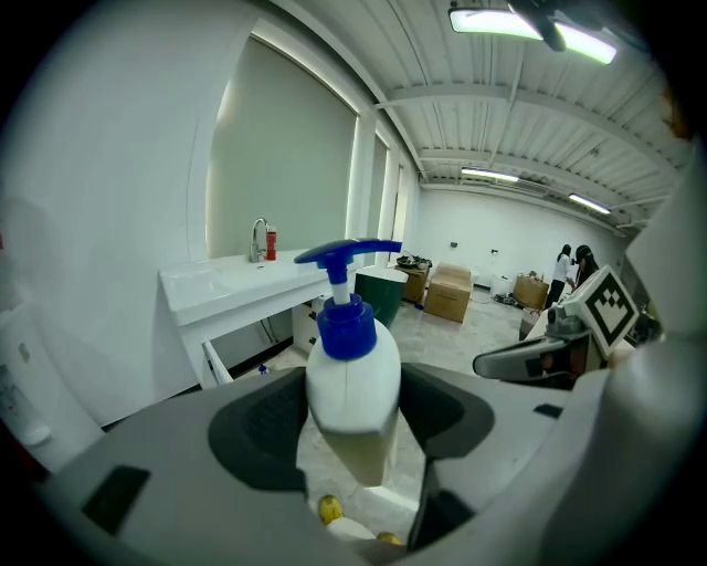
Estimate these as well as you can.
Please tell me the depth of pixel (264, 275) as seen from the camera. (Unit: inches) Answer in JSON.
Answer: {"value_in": 26.5}
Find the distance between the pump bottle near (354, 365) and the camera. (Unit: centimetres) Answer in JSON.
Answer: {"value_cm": 7.2}
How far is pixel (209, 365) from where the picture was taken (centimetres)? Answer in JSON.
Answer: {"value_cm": 43.2}
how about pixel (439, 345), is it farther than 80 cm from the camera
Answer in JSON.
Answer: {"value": true}
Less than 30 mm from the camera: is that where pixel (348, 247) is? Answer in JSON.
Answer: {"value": false}
